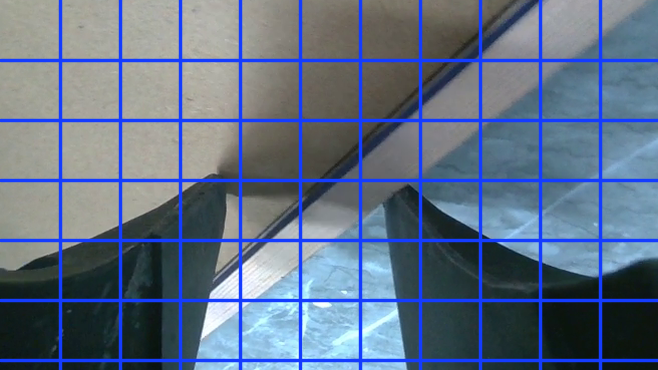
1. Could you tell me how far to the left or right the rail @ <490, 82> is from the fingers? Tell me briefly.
Approximately 5.0 cm to the right.
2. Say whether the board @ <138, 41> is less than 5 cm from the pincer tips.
Nope
